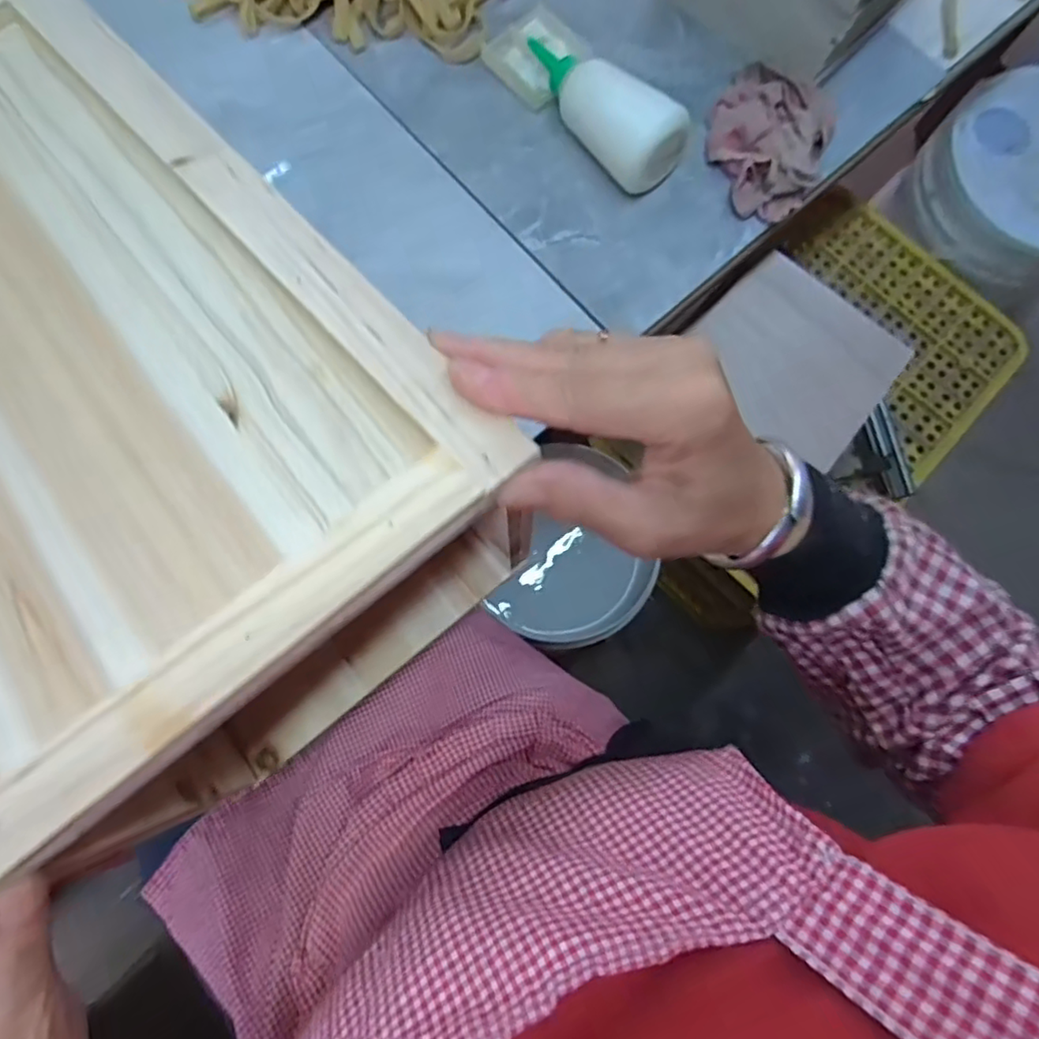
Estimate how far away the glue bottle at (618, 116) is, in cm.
50.3
